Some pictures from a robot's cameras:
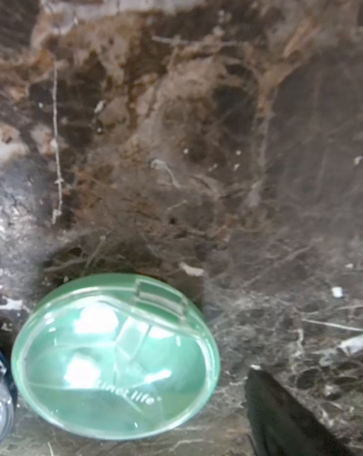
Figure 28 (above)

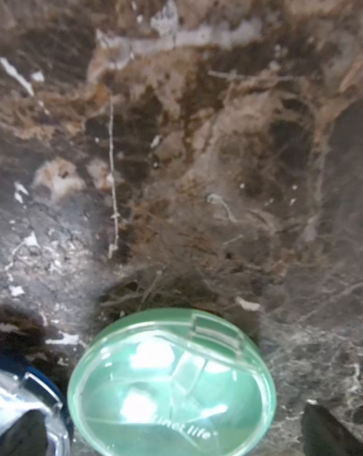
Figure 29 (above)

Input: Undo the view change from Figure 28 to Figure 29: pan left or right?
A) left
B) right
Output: B) right
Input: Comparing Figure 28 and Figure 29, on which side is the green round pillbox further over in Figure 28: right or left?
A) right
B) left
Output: B) left
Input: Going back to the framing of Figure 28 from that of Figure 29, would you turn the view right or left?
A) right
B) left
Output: A) right
